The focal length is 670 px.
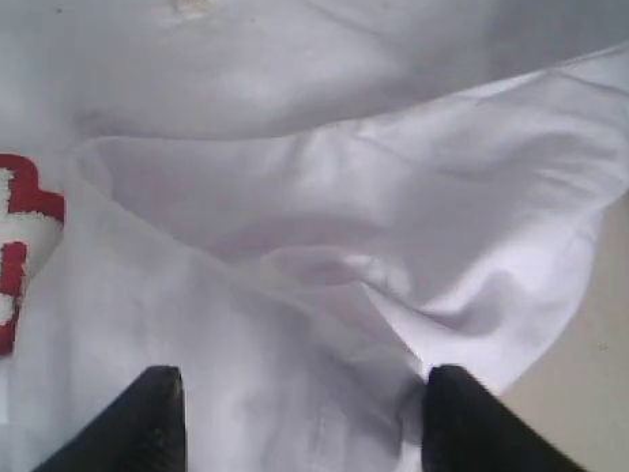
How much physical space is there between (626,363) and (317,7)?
18.9cm

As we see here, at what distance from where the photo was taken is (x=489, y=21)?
28.7 centimetres

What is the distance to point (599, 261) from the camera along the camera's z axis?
0.241m

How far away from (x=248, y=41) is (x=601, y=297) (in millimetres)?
174

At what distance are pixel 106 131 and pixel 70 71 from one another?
1.49 inches

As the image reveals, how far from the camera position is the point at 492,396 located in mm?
104

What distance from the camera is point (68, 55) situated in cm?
29.0

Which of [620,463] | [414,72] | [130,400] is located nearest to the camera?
[130,400]

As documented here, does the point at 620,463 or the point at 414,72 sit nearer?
the point at 620,463

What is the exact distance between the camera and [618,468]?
209 mm

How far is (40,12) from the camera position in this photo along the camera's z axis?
29.9 cm

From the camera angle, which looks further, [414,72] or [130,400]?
[414,72]

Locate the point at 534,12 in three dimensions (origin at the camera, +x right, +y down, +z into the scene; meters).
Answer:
(0.093, -0.095, 0.288)

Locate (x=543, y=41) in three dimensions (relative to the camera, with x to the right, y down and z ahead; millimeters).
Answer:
(95, -81, 282)

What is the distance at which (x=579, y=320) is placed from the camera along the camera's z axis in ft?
0.762

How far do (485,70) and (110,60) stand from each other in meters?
0.158

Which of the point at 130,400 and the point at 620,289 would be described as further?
the point at 620,289

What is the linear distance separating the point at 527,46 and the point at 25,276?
0.218m

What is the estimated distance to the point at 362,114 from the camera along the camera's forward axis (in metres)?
0.271

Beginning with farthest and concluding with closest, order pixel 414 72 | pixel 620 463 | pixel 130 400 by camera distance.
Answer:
1. pixel 414 72
2. pixel 620 463
3. pixel 130 400

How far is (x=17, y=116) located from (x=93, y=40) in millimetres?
47

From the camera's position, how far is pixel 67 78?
0.285 m

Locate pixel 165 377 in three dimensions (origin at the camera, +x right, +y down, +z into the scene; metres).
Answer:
(-0.024, 0.023, 0.109)
